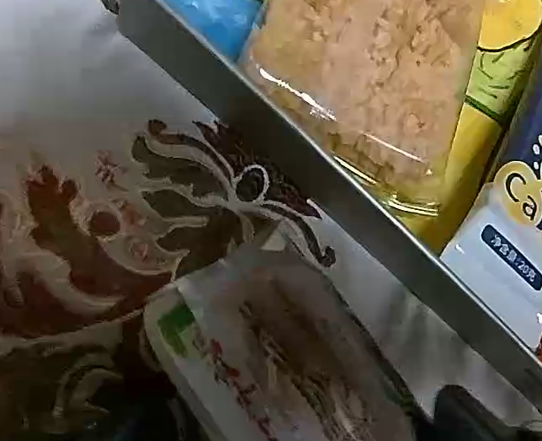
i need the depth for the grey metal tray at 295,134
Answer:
approx. 169 mm
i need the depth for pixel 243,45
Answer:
approx. 200 mm
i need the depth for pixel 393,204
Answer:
approx. 193 mm
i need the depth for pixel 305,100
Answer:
approx. 186 mm
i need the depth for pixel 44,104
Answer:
approx. 165 mm
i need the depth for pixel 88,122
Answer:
approx. 170 mm
